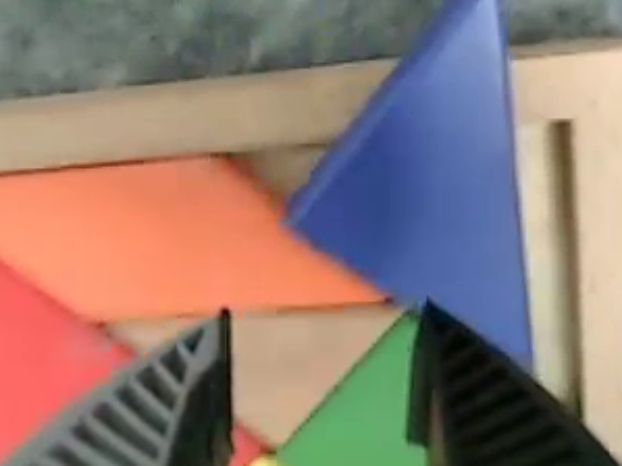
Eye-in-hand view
How much farther from the camera is the square wooden tray seen at (196, 100) than pixel (134, 442)?
Answer:
40 mm
distance camera the blue triangle seen at (425, 152)
Answer:
130 mm
I need to know: is pixel (383, 184) over 100 mm from the camera?
Answer:
Yes
please estimate depth for pixel (529, 458)
Answer:
96 mm
Pixel (452, 107): less than 60 mm from camera?
Answer:
No
is the camera less than 330 mm away from pixel (375, 13)
Answer:
Yes
depth of pixel (523, 23)
Answer:
138 mm
